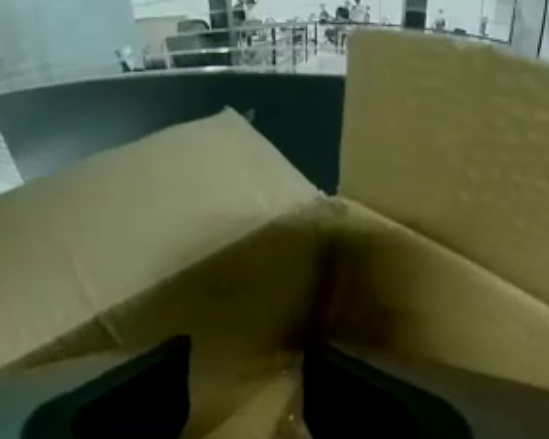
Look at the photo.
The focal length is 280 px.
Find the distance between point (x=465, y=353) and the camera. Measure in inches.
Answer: Looks like 5.3 in.
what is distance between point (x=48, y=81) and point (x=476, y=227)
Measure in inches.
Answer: Approximately 26.3 in.
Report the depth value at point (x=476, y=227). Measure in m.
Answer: It's roughly 0.108 m from the lens.
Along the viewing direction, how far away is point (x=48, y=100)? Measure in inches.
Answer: About 13.4 in.
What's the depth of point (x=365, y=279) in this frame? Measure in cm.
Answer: Depth: 16.4 cm.
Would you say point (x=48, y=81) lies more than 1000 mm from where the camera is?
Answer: No.
